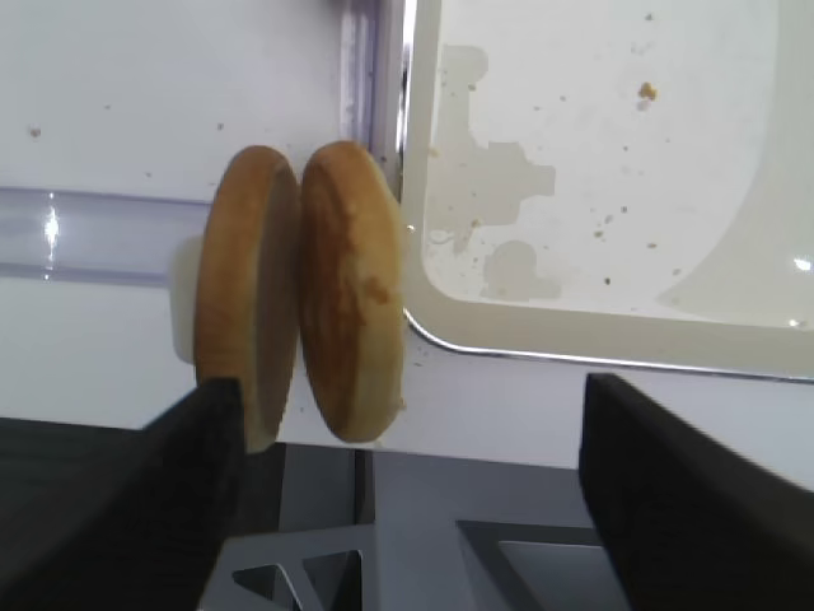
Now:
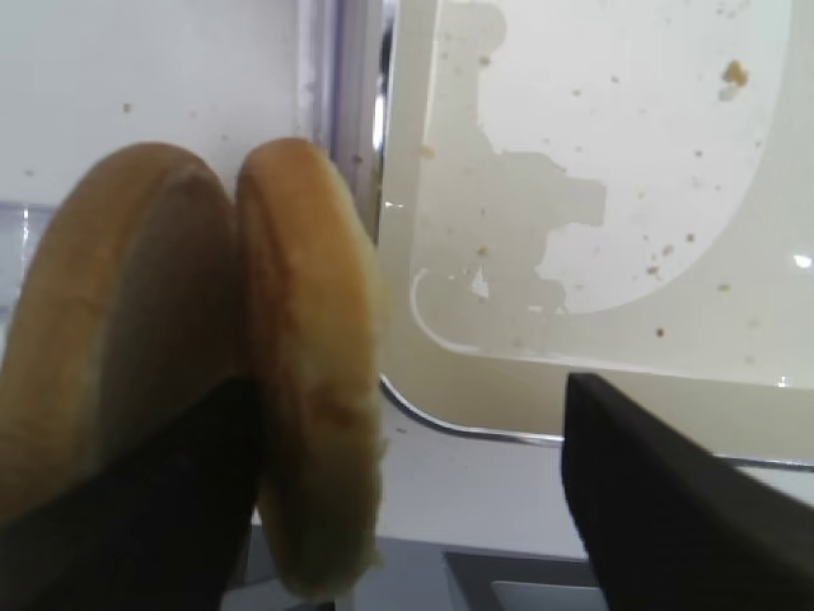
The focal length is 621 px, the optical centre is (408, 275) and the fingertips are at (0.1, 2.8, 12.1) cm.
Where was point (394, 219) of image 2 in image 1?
[411, 202]
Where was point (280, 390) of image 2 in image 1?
[341, 292]
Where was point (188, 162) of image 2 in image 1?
[281, 158]
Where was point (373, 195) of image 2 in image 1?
[395, 183]
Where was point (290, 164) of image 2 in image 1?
[345, 155]
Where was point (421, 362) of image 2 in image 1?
[432, 306]
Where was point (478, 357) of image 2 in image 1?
[473, 302]
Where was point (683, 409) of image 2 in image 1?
[625, 336]
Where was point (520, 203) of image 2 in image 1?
[500, 186]
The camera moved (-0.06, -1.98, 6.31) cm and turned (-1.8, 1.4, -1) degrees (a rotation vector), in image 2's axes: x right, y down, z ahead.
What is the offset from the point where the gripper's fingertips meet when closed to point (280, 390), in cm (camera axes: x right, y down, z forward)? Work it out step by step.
Match in image 1: (341, 292)
Lens distortion: small
Corrected for the turn = (341, 292) rotated by (1.8, -1.4, 1) degrees = (326, 271)
Disparity in y = 271 - 390 = -119 px
Pixels from centre = 271 - 275 = -4 px
Depth = (focal length * move down - pixels from centre * move ahead) / disparity = (621 * (-1.98) - (-4) * 6.31) / (-119) = (-1229.58 - (-25.24)) / (-119) = -1204.34 / (-119) = 10.1 cm
Right of the camera = (x - centre x) * depth / focal length = (280 - 408) * 10.1 / 621 = -2.1 cm
Down from the camera = (y - centre y) * depth / focal length = (390 - 275) * 10.1 / 621 = 1.9 cm
From the fingertips = (right, down, depth) - fingertips = (-2.1, 1.9, 10.1) - (0.1, 2.8, 12.1) = (-2.2, -0.9, -2.0) cm
Between the fingers? maybe
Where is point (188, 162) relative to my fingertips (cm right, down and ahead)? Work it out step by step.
Match in image 1: (281, 158)
Lens distortion: small
Corrected for the turn = (281, 158) rotated by (1.8, -1.4, 1) degrees = (266, 135)
Disparity in x = 266 - 188 = 78 px
Pixels from centre = 266 - 408 = -142 px
Depth = (focal length * move right - pixels from centre * move ahead) / disparity = (621 * (-0.06) - (-142) * 6.31) / 78 = (-37.26 - (-896.02)) / 78 = 858.76 / 78 = 11.0 cm
Right of the camera = (x - centre x) * depth / focal length = (188 - 408) * 11.0 / 621 = -3.9 cm
Down from the camera = (y - centre y) * depth / focal length = (162 - 275) * 11.0 / 621 = -2.0 cm
From the fingertips = (right, down, depth) - fingertips = (-3.9, -2.0, 11.0) - (0.1, 2.8, 12.1) = (-4.0, -4.8, -1.1) cm
Between the fingers? no
